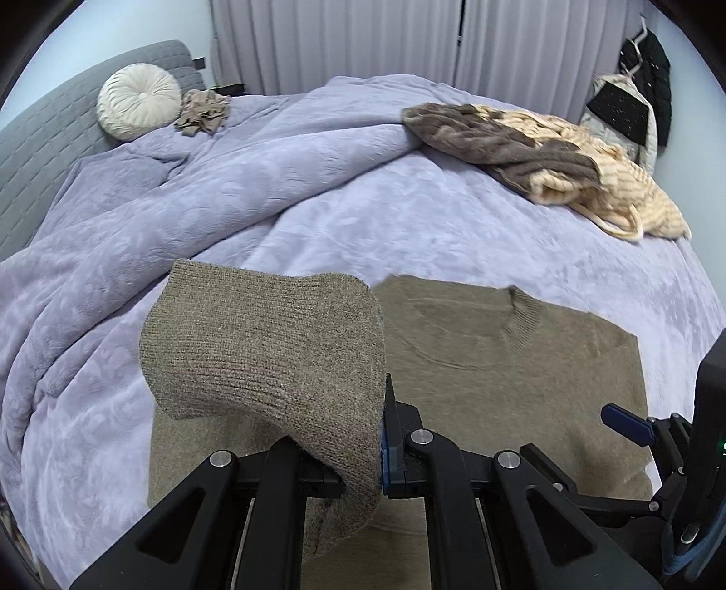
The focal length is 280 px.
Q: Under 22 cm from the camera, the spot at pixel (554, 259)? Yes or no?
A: No
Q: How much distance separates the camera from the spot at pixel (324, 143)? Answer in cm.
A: 38.0 cm
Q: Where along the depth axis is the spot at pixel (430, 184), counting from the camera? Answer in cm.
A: 40.5 cm
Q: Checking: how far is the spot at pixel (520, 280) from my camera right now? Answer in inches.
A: 11.4 in
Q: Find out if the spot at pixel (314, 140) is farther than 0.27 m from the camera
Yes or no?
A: Yes
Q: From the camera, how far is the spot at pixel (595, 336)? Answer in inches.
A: 9.3 in
